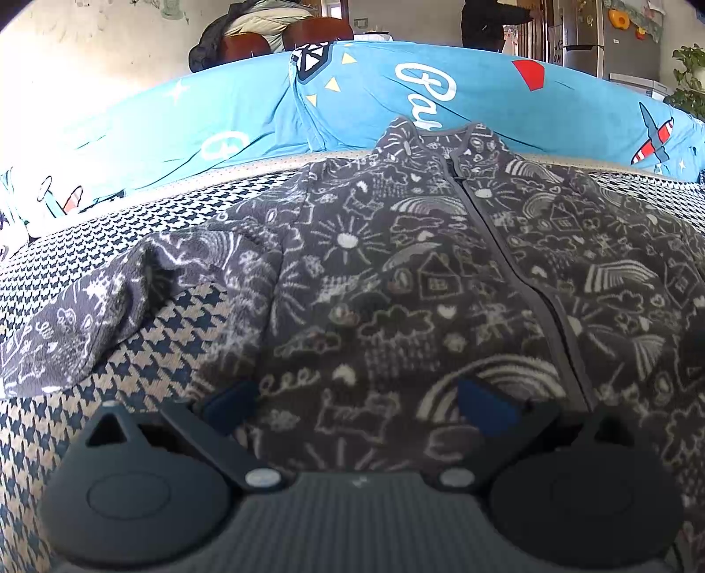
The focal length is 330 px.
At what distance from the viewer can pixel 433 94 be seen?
1.206ft

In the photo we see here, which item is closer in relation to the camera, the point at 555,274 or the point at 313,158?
the point at 555,274

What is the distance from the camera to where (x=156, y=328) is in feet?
0.639

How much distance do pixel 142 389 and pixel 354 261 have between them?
0.157m

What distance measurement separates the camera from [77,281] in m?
0.188

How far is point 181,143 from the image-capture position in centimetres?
38.1

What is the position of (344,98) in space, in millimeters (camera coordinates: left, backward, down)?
(19, -368, -269)

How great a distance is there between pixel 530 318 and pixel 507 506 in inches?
4.91

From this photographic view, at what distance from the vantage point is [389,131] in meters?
0.322

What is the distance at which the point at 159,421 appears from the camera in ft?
0.255

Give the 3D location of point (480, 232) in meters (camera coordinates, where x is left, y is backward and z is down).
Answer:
(-0.092, -0.233, -0.055)

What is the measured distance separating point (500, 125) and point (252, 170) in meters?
0.345

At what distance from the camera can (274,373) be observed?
15.0 cm

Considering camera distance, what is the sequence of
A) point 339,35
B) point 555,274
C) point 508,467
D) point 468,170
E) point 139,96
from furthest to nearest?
point 339,35 > point 139,96 > point 468,170 > point 555,274 > point 508,467

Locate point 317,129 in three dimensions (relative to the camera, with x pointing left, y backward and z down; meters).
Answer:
(0.054, -0.386, -0.229)

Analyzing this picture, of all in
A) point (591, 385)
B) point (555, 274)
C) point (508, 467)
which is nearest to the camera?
point (508, 467)

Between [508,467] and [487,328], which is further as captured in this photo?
[487,328]

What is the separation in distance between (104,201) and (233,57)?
136.5cm

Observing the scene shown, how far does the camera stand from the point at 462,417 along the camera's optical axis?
12.5 centimetres

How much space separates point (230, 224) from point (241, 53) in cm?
162.7

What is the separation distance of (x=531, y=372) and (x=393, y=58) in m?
0.421

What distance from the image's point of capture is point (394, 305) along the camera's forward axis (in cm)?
17.6

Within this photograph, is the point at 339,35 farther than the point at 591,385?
Yes
